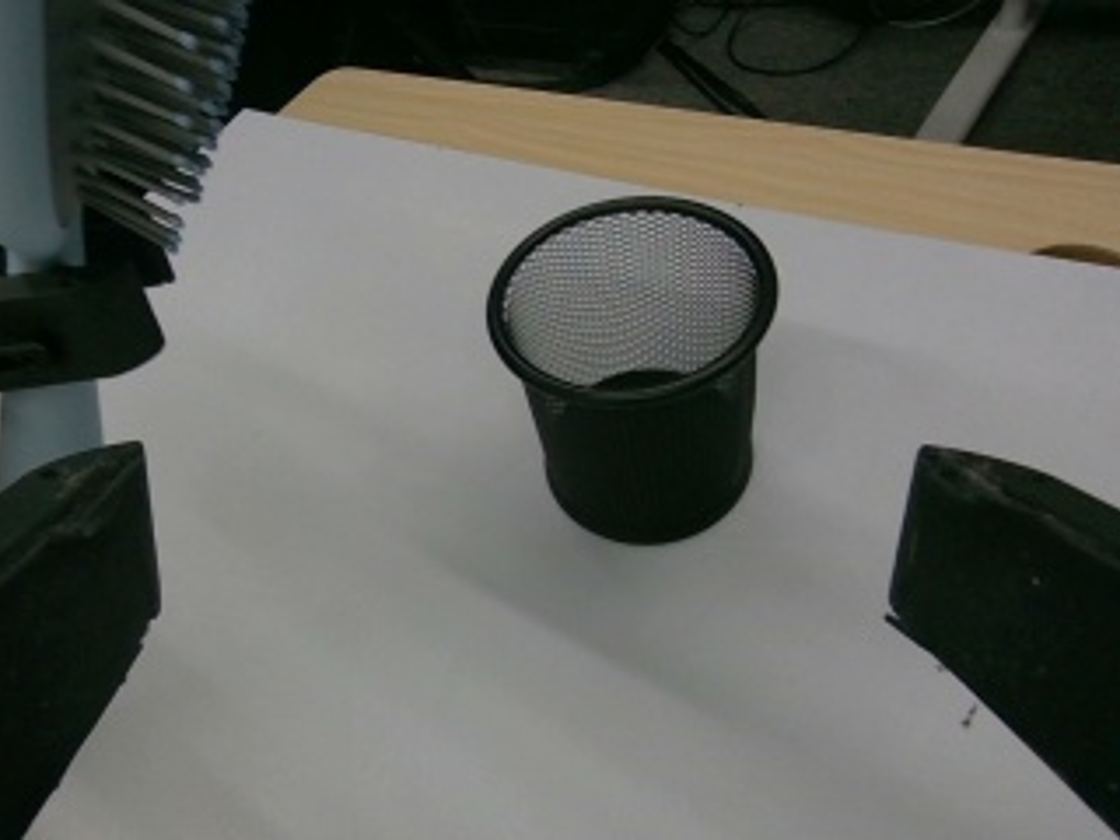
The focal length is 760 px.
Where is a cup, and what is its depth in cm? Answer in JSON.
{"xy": [631, 299], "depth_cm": 29.4}
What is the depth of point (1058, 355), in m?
0.291
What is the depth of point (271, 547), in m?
0.339
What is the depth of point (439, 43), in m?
1.538
